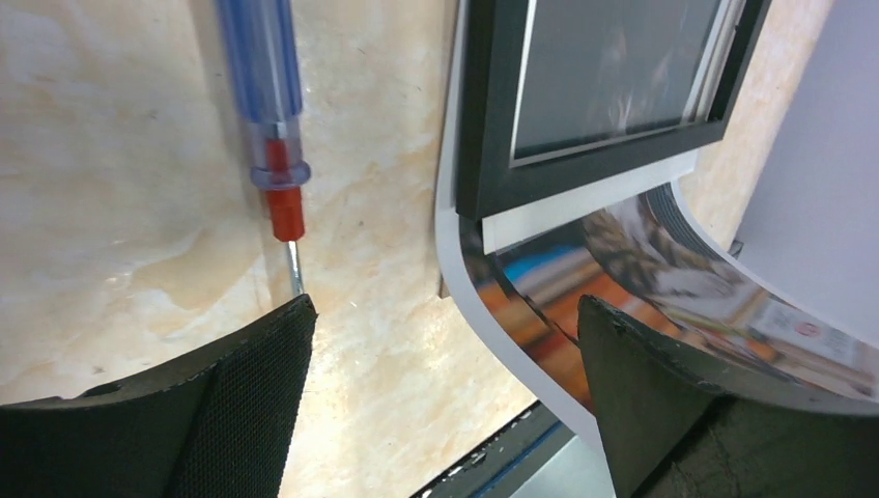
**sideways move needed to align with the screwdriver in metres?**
0.056 m to the left

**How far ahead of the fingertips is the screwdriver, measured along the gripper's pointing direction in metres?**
roughly 0.044 m

